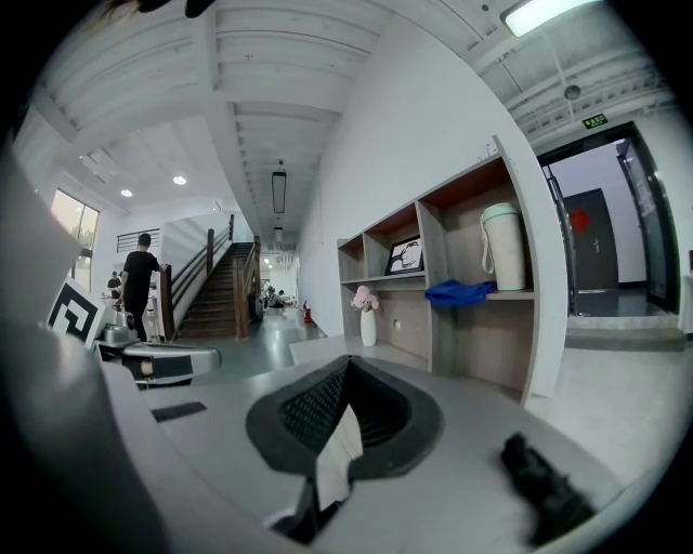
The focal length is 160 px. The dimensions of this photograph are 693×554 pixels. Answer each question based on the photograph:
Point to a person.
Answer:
(139, 284)

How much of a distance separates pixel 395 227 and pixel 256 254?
428.9 centimetres

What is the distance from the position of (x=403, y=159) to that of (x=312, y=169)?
83.43 inches

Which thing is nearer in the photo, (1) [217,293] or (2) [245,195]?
(2) [245,195]

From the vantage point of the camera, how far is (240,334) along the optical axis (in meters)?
2.296

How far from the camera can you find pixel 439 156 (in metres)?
0.462

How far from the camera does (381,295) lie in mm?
826

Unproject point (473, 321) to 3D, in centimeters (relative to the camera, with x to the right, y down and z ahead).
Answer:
(36.4, 13.1, 40.9)

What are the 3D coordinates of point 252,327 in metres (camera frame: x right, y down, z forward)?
(-1.995, 1.005, 2.957)

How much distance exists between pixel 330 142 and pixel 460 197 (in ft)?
6.094

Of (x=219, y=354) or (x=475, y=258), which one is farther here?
(x=475, y=258)

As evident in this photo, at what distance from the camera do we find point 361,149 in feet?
3.148

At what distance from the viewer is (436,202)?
427 millimetres

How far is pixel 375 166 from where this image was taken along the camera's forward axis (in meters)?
0.835

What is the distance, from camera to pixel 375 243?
2.328 feet

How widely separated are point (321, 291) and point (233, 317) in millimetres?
1830

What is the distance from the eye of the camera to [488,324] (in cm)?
36.6

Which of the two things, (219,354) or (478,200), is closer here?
(219,354)
